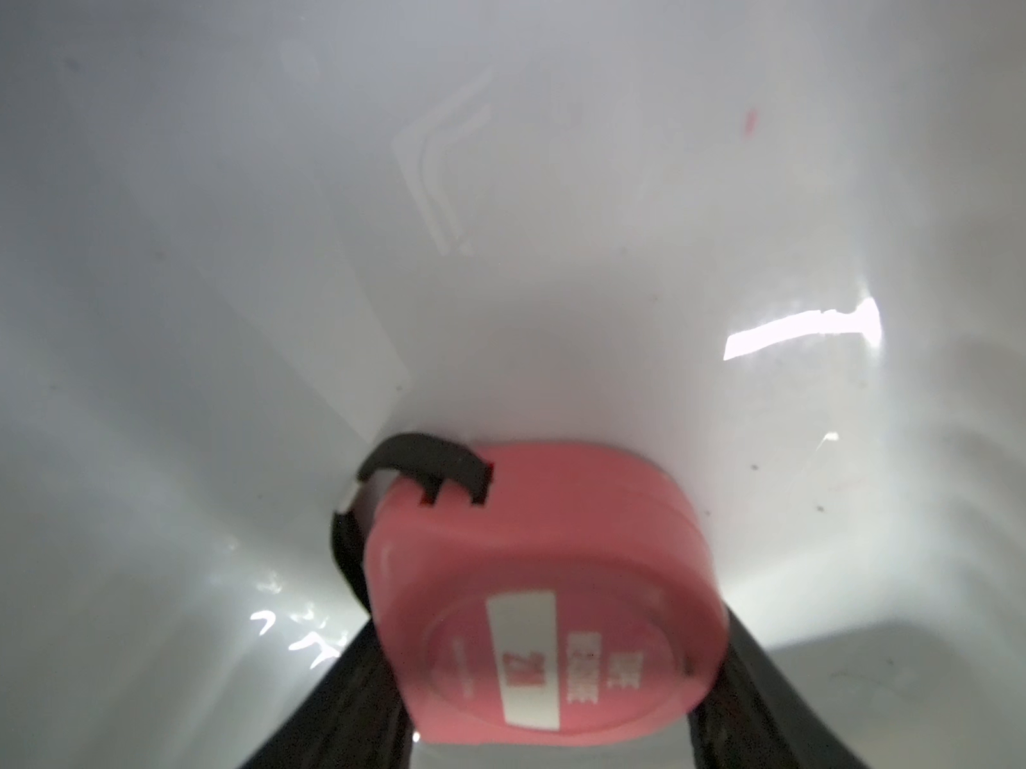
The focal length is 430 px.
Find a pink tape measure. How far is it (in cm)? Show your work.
Pixel: (549, 615)
Edge pixels: (368, 588), (718, 595)
Span in the image = sqrt((718 - 368)^2 + (595 - 588)^2) = 350 px
Actual span ≈ 5.4 cm
Depth = focal length * actual span / span in the image = 430 * 5.4 / 350 = 6.6 cm
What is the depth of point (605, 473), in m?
0.069
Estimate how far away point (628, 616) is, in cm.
6.4
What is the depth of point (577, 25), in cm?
4.4
